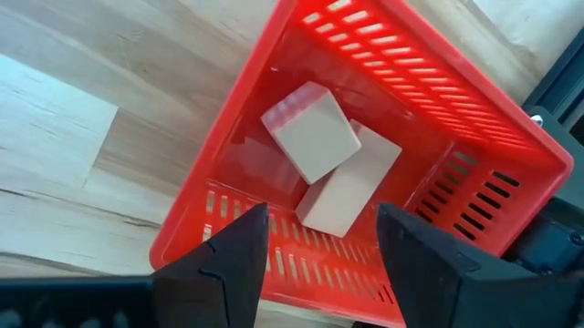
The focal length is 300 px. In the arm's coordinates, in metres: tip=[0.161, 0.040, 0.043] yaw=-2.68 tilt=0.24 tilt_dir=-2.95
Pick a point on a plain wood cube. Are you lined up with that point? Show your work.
Plain wood cube: at (307, 124)
Going straight down, the gripper lands at: (310, 185)
Error right in the image ≈ -0.002 m
Error up in the image ≈ 0.028 m
Image right, in the arm's axes = (cos(yaw), sin(yaw)) = (cos(-2.68), sin(-2.68)) = (-0.895, -0.445)
Image up, in the arm's axes = (-sin(yaw), cos(yaw)) = (0.445, -0.895)
Move = error right * image right + error up * image up = -0.002 * (-0.895, -0.445) + 0.028 * (0.445, -0.895) = (0.014, -0.024) m
New position = tip + move = (0.161, 0.040) + (0.014, -0.024) = (0.175, 0.016) m
Distance to move = sqrt(0.014^2 + (-0.024)^2) = 0.028 m
Lined up (within 0.02 m)? 0.028 >= 0.02, so no
